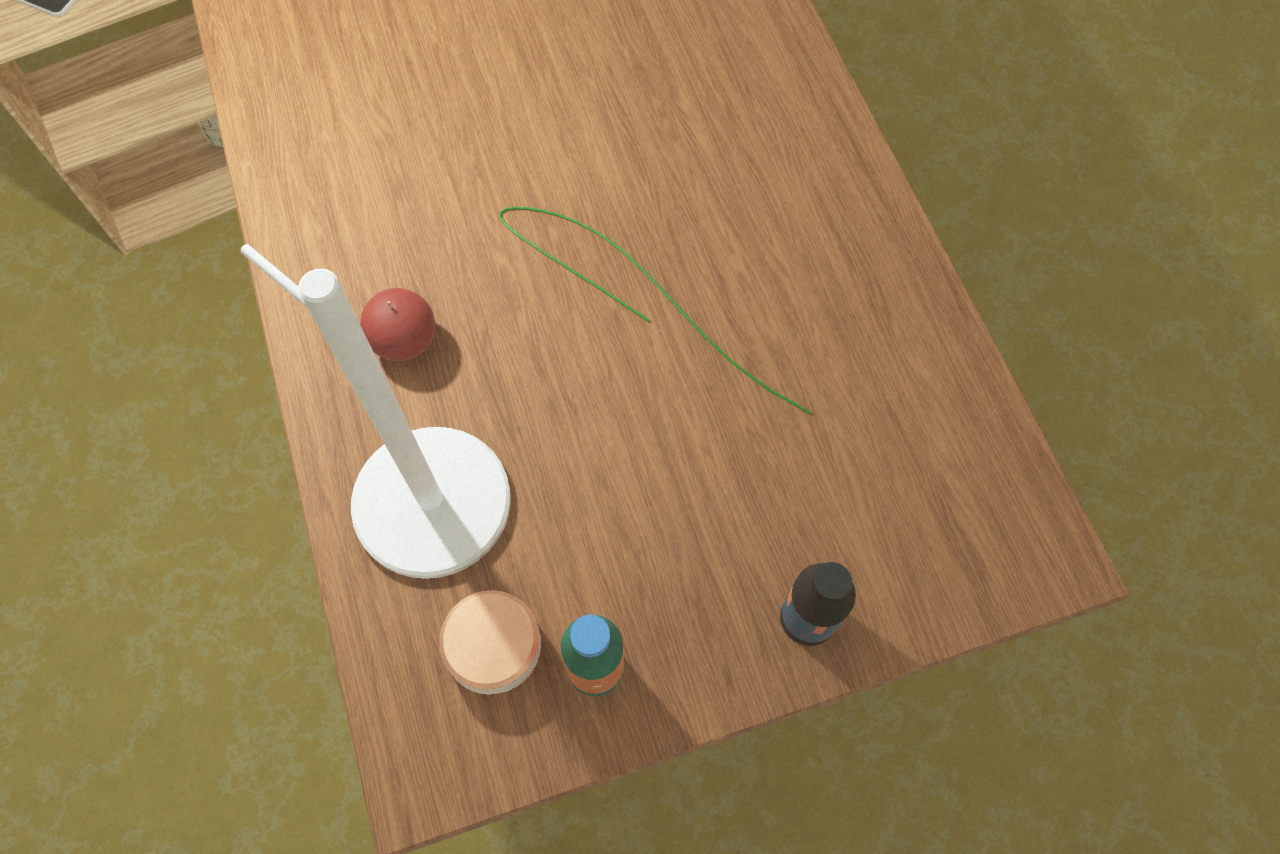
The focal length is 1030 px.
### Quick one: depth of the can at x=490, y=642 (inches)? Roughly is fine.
35

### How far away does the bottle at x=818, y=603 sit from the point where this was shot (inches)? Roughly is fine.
33

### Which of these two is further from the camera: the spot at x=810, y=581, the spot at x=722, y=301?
spot at x=722, y=301

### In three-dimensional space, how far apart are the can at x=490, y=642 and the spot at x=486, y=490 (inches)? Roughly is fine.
6

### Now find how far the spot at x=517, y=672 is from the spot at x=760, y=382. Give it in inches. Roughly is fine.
14

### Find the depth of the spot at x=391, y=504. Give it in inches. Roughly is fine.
38

